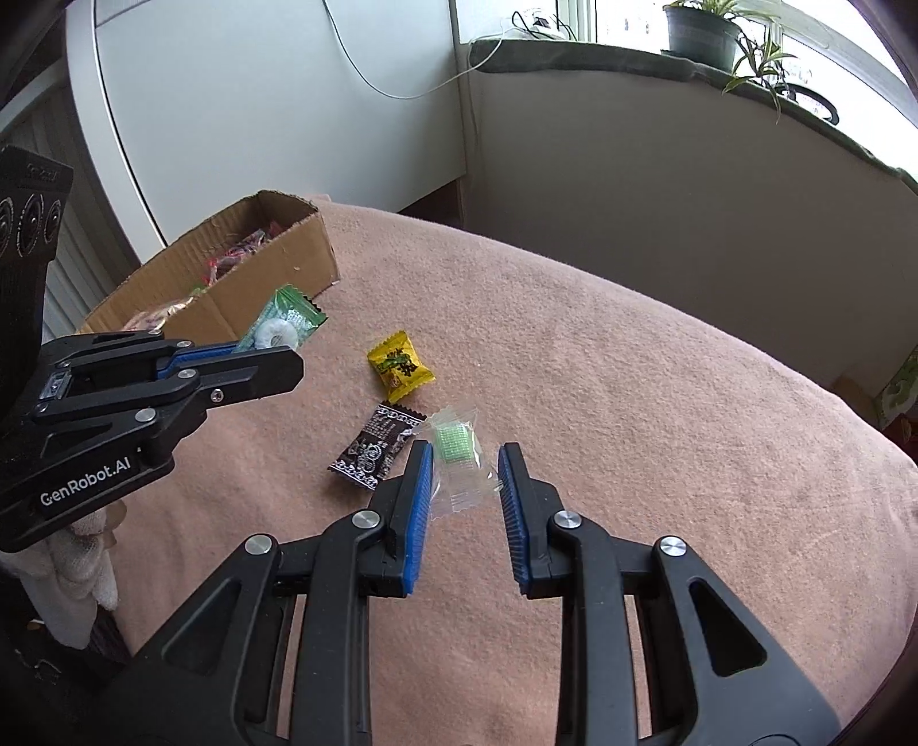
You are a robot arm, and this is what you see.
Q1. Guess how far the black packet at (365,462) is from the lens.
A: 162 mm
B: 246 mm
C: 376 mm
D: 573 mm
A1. A

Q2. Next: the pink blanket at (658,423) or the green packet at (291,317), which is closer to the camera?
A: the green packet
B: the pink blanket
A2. A

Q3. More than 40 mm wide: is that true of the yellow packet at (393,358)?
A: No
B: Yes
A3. A

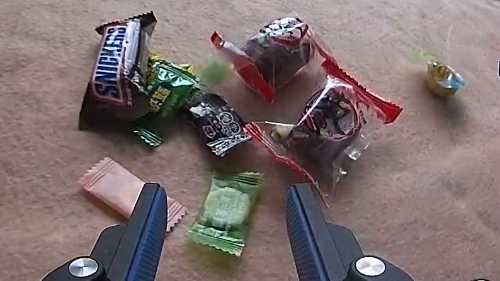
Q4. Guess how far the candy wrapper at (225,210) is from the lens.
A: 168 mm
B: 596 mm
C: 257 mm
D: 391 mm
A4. A

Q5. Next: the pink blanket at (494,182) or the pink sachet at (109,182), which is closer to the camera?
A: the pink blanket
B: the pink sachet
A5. B

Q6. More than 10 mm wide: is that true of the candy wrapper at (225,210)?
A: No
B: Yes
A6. B

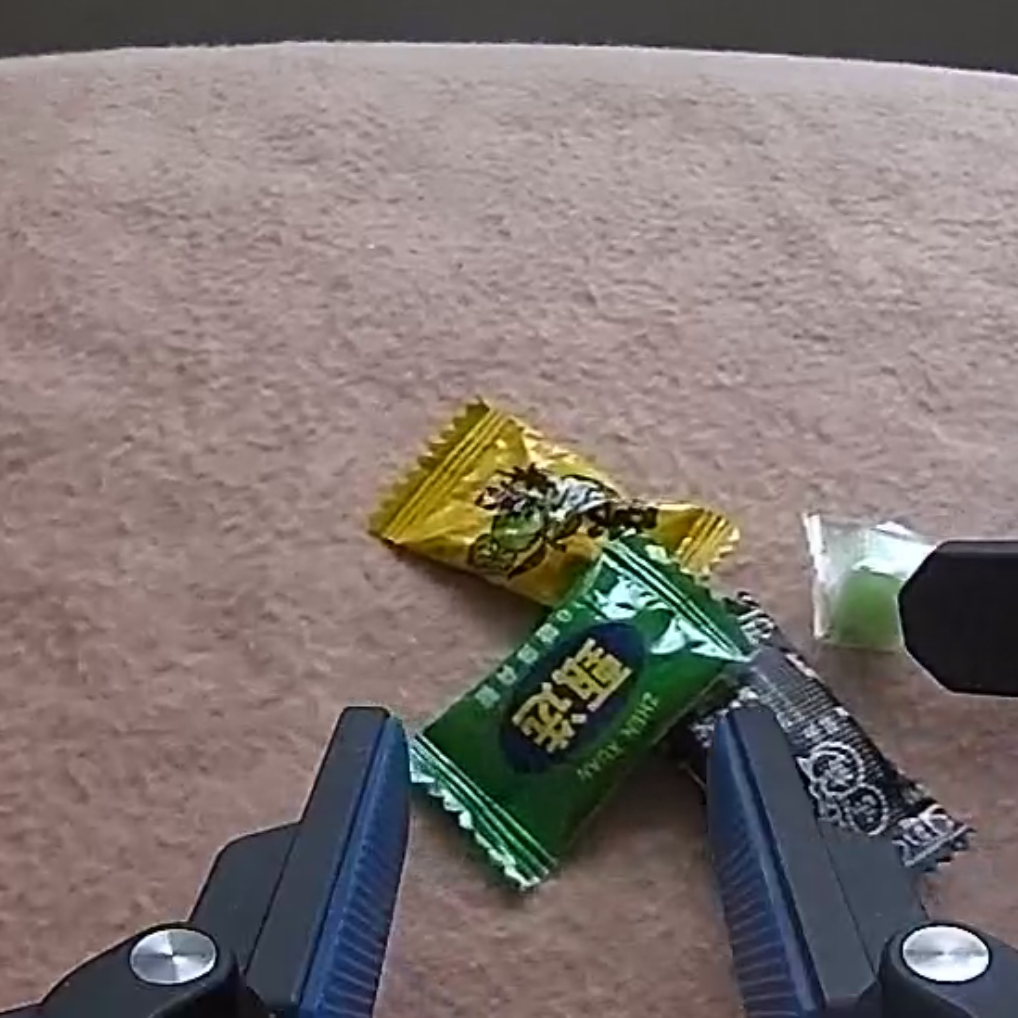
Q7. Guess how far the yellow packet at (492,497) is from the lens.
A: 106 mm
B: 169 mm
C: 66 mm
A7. B

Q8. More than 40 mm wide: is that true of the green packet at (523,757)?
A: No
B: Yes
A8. A

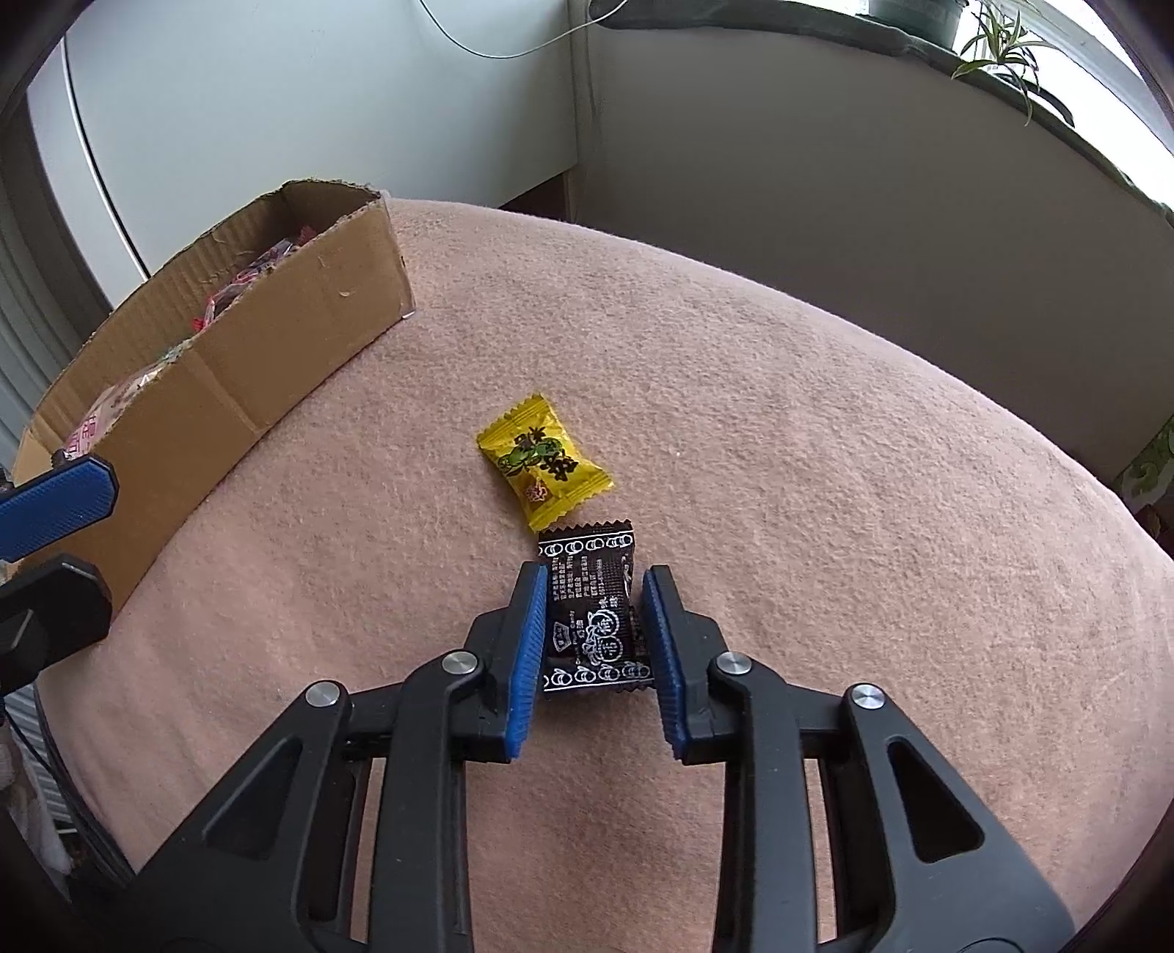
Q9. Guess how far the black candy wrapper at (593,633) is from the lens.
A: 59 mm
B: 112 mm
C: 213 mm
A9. B

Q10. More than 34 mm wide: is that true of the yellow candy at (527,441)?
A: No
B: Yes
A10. A

